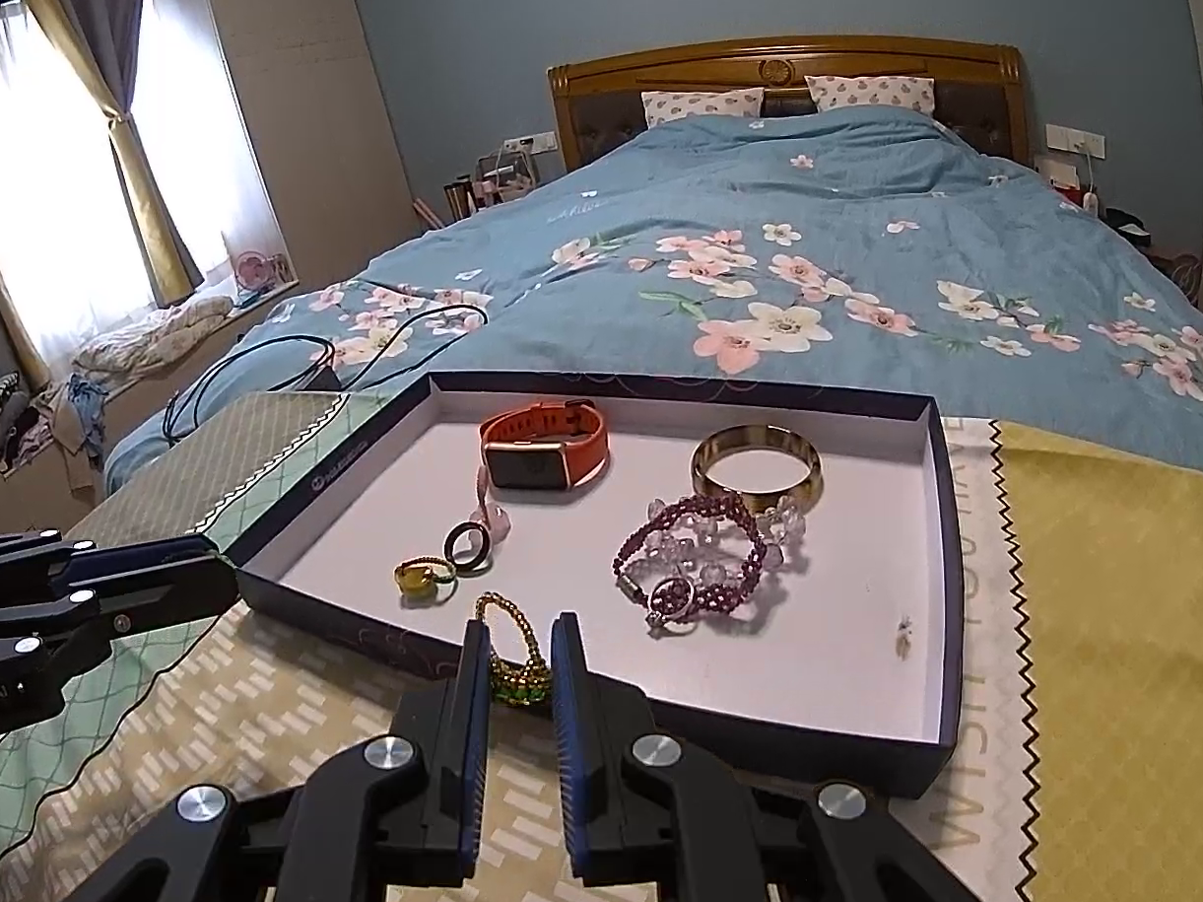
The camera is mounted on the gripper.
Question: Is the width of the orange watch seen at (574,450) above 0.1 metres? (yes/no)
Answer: No

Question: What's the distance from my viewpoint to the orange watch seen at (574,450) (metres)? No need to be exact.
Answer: The camera is 0.28 metres from the orange watch seen at (574,450).

